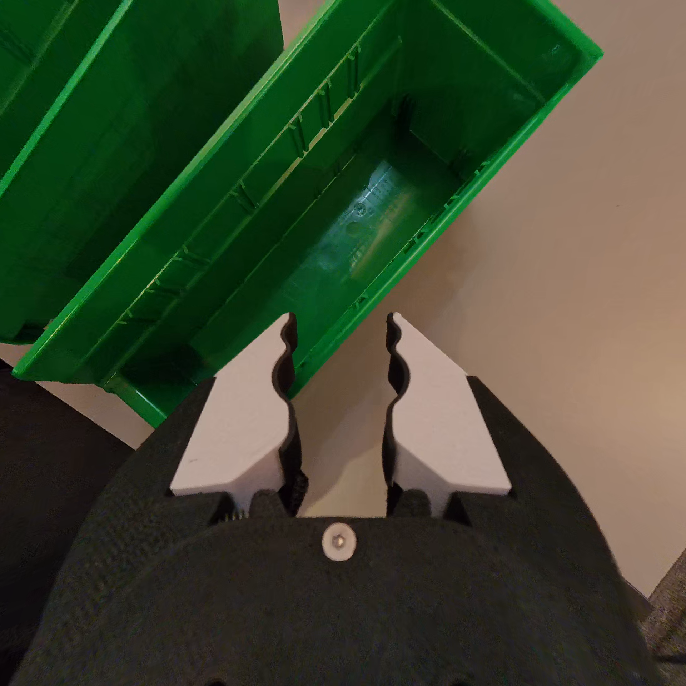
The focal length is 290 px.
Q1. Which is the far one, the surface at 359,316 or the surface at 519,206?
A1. The surface at 519,206

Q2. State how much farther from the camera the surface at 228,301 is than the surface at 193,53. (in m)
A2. ~0.072 metres

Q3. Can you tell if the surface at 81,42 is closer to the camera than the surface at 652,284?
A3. Yes

